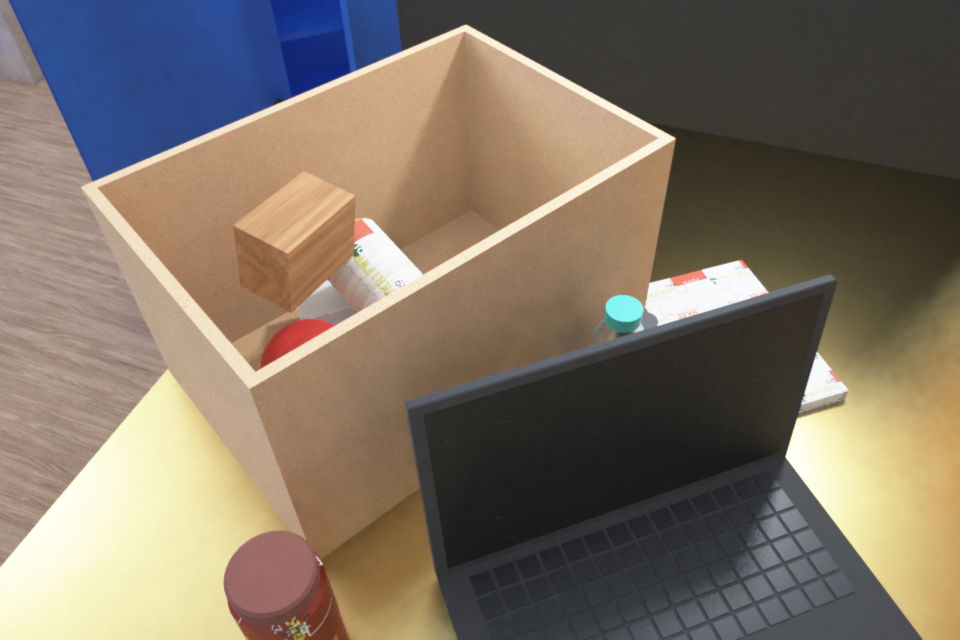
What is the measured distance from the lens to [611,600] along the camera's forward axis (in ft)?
1.93

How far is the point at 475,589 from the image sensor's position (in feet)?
1.95

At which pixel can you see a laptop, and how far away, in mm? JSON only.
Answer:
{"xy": [645, 490], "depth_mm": 627}

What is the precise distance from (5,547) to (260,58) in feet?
3.62

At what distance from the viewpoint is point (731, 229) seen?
34.99 inches

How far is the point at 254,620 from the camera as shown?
0.47m

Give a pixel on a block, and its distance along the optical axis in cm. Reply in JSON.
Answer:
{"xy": [295, 240], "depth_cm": 59.5}

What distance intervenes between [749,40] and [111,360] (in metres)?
1.64

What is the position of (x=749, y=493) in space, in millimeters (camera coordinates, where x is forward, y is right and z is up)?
(646, 218, -140)

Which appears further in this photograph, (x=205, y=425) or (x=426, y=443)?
(x=205, y=425)

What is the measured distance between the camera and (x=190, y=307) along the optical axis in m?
0.52

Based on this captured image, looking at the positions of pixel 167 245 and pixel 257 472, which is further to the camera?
pixel 167 245

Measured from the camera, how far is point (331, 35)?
188.0 centimetres

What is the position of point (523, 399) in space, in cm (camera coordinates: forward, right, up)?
(51.1, 2.8, -5.1)

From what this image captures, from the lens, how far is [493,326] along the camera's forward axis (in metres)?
0.61

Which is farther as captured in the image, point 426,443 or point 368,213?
point 368,213

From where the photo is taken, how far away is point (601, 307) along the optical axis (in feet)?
2.32

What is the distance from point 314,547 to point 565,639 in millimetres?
200

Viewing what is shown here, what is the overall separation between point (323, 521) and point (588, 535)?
205 mm
